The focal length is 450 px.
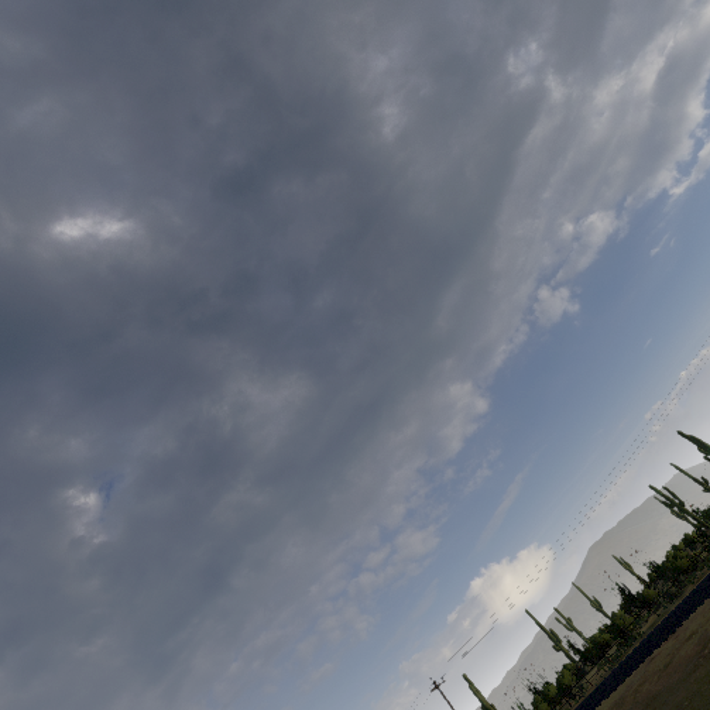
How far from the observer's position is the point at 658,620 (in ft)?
101

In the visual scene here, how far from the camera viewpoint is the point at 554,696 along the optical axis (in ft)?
144

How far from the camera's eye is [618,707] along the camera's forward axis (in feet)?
64.3

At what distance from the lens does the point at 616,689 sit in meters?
22.9

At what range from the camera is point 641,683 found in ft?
63.8

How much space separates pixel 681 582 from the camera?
32.6 metres

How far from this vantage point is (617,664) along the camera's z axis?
104 ft

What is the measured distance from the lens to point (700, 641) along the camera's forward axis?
16863 mm
